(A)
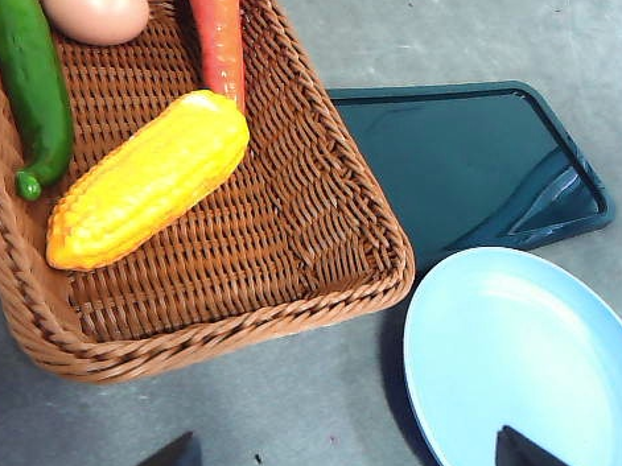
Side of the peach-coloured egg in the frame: left.
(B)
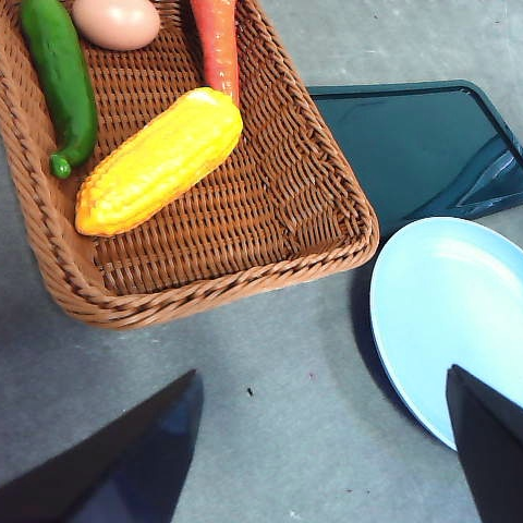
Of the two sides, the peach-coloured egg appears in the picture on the left.
